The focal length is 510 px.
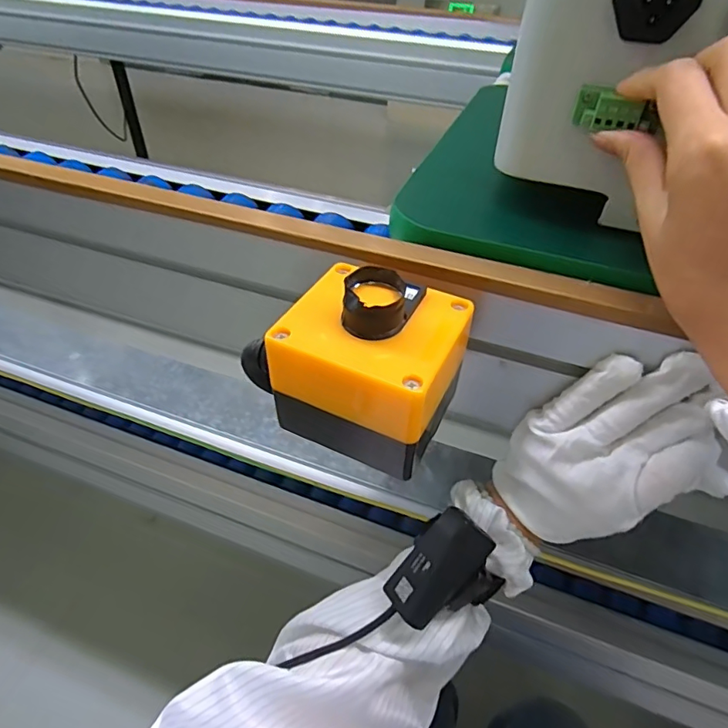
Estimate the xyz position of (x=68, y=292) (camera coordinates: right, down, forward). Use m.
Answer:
(-0.752, -0.181, 1.285)

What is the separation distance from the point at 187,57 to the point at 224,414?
107.5 centimetres

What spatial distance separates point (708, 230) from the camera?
0.193m

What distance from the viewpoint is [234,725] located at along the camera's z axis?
0.291 metres

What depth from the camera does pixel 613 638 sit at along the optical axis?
0.614 m

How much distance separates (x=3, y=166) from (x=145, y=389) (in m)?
0.438

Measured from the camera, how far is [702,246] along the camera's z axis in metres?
0.197

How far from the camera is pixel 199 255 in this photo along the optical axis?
1.427 meters

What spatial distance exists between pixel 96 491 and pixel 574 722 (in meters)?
0.887

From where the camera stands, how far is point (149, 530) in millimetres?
1011

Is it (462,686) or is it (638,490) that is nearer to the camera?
(638,490)

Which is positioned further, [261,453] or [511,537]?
[261,453]

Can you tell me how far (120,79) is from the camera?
1.476 m

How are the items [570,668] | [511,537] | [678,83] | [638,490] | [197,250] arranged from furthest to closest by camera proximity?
[197,250]
[570,668]
[511,537]
[638,490]
[678,83]

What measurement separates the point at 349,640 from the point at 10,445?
0.970 m

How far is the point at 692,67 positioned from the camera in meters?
0.196

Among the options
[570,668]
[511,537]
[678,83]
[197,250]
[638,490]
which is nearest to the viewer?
[678,83]

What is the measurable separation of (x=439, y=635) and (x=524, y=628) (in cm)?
42.9

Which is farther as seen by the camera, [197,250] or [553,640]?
[197,250]

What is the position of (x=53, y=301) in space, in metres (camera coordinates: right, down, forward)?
(-0.797, -0.159, 1.297)

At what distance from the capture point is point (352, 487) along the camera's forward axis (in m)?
0.617

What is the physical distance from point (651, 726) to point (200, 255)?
4.625 ft

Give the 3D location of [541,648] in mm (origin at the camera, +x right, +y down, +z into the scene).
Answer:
(232, 370, 658)
